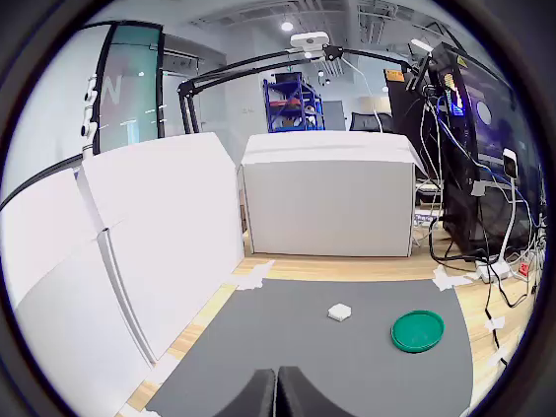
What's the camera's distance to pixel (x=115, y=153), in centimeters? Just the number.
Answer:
25.6
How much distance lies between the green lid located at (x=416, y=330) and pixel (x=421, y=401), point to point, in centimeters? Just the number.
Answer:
13.7
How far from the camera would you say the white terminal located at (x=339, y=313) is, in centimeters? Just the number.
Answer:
35.8
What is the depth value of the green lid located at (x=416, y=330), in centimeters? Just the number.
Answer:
28.8
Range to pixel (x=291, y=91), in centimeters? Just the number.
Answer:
475.7
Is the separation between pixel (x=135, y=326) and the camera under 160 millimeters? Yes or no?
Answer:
no
